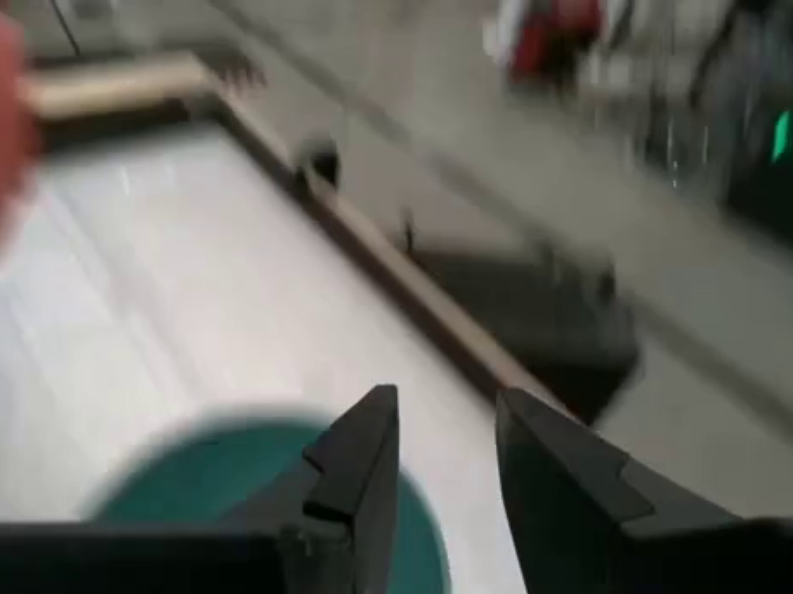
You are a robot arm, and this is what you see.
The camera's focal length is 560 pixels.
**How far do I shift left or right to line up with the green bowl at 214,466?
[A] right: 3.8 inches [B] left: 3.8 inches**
[B] left: 3.8 inches

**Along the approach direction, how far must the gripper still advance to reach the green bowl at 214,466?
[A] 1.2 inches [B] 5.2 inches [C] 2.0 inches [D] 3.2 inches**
[B] 5.2 inches

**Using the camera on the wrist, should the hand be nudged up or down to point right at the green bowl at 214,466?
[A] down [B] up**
[A] down

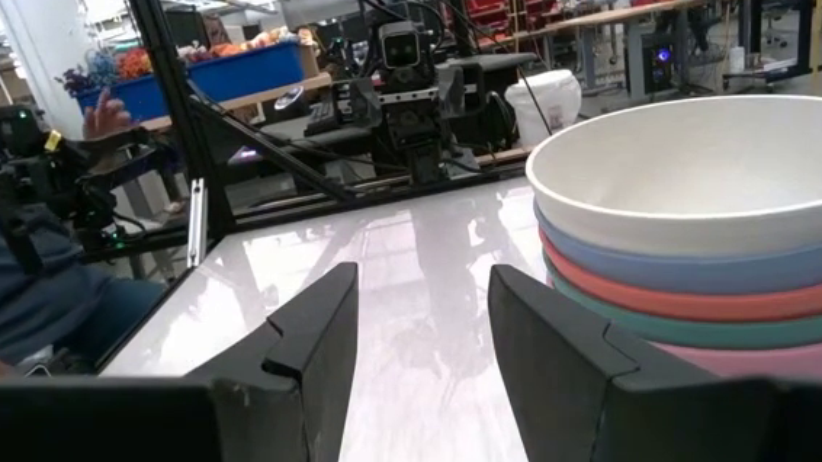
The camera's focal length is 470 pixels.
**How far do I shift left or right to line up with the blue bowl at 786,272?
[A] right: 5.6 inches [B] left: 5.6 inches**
[A] right: 5.6 inches

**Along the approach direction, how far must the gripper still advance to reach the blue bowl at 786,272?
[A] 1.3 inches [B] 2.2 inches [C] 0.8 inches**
[B] 2.2 inches

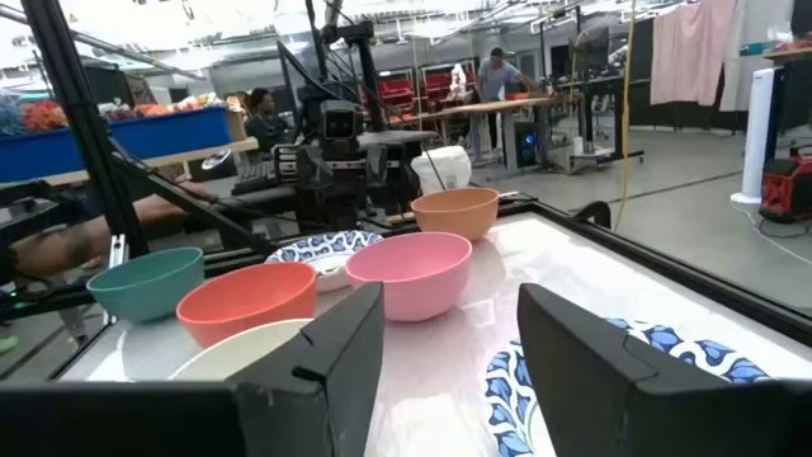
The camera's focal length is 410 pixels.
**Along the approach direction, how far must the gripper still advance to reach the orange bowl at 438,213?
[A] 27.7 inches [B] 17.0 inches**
[B] 17.0 inches

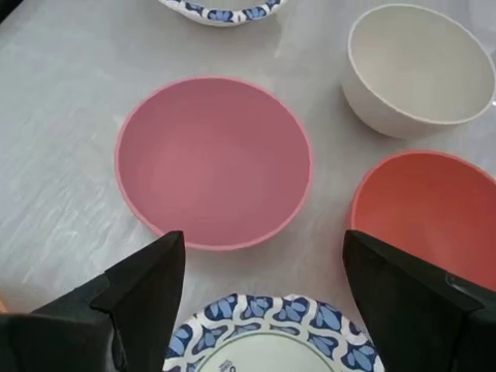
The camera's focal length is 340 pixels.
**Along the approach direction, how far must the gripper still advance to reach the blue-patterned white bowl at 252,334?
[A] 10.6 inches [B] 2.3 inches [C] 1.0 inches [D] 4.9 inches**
[D] 4.9 inches

